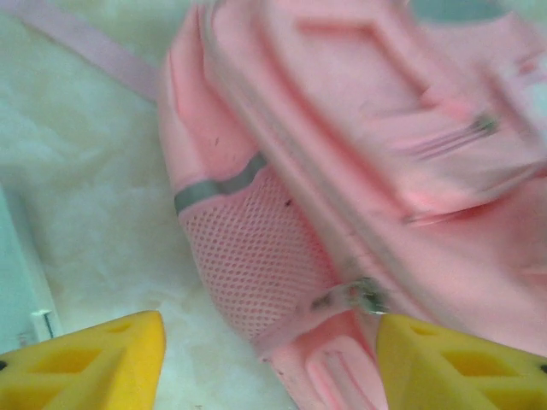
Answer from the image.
> Depth difference? pixel <164, 142> vs. pixel <57, 365>. [millimetres] Reply in plain English.
Estimated 107 mm.
> How far back from the lens is pixel <208, 230> in millimetres? Reply in plain English.
Looks like 158 mm.
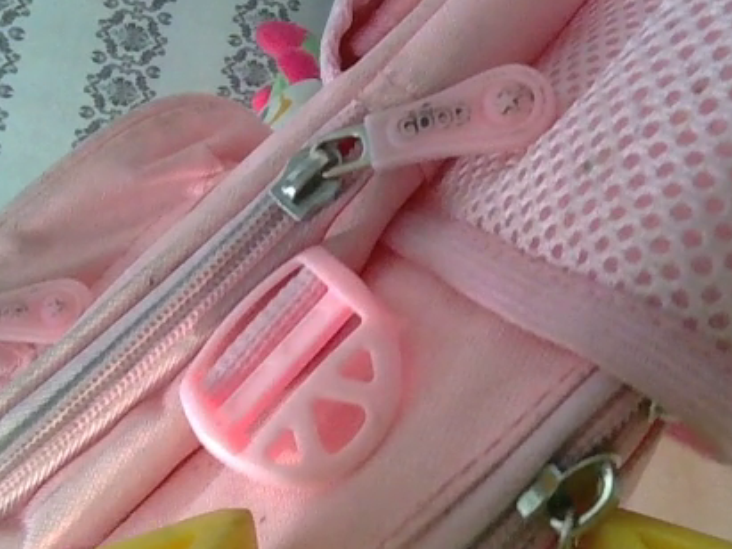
> Depth difference? pixel <164, 41> vs. pixel <382, 446>. [millimetres] Reply in plain English.
Estimated 687 mm.
> How far back from the lens is pixel <624, 266> in millimetres? Reply in plain English.
Looks like 91 mm.
